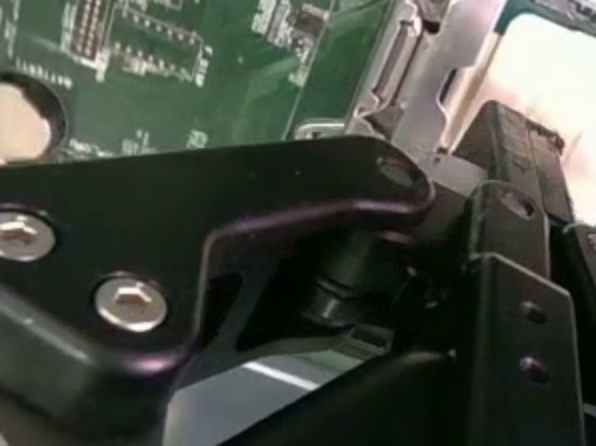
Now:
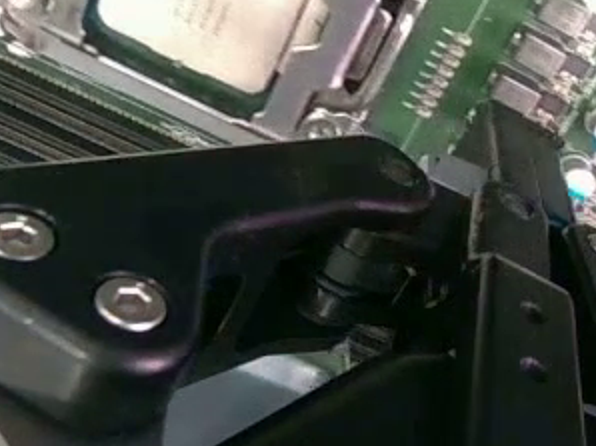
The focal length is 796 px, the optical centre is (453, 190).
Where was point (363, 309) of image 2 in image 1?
on the gripper
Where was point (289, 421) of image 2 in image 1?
on the gripper
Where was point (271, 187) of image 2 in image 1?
on the gripper
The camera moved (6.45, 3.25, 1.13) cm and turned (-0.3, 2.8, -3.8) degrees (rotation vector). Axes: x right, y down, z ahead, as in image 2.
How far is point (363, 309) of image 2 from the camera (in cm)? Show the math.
Same point in image 1: it moves with the camera, so can't triangulate
Estimated depth ~ 11.3 cm
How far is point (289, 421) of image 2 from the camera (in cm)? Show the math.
Same point in image 1: it moves with the camera, so can't triangulate
Estimated depth ~ 7.5 cm
